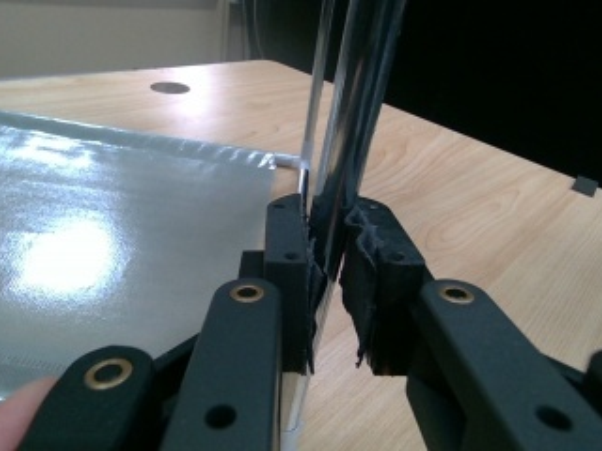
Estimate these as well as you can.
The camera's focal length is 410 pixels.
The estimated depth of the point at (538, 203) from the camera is 39.2 cm.
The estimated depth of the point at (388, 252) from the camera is 8.2 cm.
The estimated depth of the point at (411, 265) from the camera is 7.8 cm.
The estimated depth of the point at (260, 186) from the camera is 33.8 cm.
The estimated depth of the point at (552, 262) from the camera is 31.2 cm.
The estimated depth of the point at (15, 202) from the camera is 26.9 cm.
